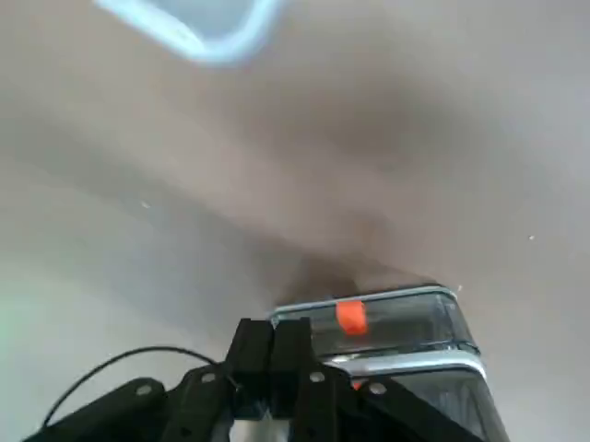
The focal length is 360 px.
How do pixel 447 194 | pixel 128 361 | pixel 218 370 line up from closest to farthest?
pixel 218 370 < pixel 447 194 < pixel 128 361

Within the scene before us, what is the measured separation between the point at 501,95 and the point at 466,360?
131 millimetres

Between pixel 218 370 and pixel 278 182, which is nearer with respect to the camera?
pixel 218 370

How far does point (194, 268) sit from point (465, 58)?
196 mm

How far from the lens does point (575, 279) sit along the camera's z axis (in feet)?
0.704

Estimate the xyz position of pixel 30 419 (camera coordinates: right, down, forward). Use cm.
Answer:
(-29.2, 21.3, 38.8)

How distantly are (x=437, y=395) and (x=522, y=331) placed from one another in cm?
11.3

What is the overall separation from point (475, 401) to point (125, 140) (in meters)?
0.222

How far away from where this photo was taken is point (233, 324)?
10.56 inches

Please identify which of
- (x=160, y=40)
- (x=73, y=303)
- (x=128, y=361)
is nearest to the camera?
(x=160, y=40)

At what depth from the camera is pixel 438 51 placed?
155 millimetres

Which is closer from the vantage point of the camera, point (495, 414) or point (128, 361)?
point (495, 414)

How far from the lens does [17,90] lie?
0.184 metres

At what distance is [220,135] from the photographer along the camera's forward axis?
18.7 centimetres

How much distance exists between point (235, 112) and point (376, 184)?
0.083 meters

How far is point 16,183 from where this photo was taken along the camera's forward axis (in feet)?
0.713

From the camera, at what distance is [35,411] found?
37.7cm

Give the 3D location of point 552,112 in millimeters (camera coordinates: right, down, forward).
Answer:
(118, -52, 164)

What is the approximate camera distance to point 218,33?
15.9 cm

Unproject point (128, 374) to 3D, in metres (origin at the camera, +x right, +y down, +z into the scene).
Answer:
(-0.153, 0.136, 0.321)

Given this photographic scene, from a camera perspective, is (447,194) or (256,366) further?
(447,194)

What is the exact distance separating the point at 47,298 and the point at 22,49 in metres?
0.186

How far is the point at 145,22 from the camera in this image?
159mm
